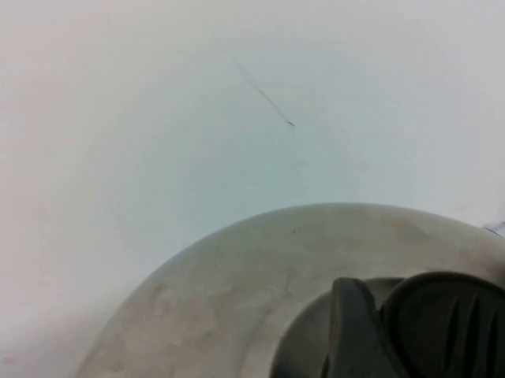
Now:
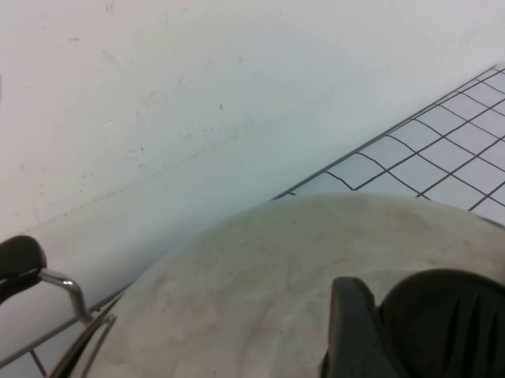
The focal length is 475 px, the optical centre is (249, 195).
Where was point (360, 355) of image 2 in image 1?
on the gripper
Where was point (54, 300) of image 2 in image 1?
out of view
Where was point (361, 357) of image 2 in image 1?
on the gripper
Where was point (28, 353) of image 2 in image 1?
out of view
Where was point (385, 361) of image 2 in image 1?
on the gripper
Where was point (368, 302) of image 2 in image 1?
on the gripper
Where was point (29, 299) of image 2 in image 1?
out of view
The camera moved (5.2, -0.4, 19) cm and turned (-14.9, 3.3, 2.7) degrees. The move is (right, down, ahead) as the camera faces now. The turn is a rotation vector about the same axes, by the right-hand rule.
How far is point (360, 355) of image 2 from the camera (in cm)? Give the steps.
In image 1: it moves with the camera, so can't triangulate
Depth ≈ 7.7 cm
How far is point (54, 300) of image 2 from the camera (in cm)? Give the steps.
In image 1: out of view, so can't triangulate
Depth ≈ 35.5 cm
